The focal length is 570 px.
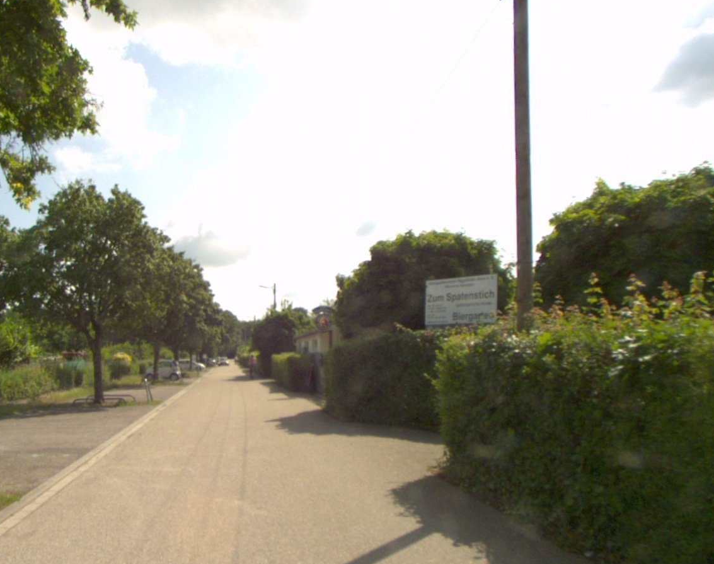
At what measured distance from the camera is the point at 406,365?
12404 millimetres

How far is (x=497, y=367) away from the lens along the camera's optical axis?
6.14 metres

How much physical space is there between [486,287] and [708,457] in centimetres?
907

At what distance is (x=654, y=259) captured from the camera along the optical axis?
1106cm

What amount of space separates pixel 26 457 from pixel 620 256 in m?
10.9

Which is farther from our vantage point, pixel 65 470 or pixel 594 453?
pixel 65 470

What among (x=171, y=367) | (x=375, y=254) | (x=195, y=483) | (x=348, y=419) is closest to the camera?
(x=195, y=483)

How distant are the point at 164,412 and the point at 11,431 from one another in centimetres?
517

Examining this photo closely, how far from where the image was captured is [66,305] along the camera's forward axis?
18117mm

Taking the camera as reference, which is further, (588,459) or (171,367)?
(171,367)

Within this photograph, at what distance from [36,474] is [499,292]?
31.0 feet

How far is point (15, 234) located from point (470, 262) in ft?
46.8

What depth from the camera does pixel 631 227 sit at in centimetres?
1149

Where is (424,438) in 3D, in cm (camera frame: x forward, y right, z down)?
(1171, 124, 314)

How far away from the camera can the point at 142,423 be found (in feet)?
44.5

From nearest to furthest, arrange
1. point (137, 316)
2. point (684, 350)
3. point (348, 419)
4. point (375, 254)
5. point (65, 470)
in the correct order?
point (684, 350)
point (65, 470)
point (348, 419)
point (375, 254)
point (137, 316)

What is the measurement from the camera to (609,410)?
441 cm

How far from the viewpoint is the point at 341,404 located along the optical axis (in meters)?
13.4

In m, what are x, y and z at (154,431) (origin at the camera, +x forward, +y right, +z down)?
(12.30, -4.67, 3.41)

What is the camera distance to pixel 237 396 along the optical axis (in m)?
22.6

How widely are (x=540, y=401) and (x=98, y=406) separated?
17.1m

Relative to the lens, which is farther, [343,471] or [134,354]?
[134,354]

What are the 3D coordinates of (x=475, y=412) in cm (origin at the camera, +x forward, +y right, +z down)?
(647, 119, 141)
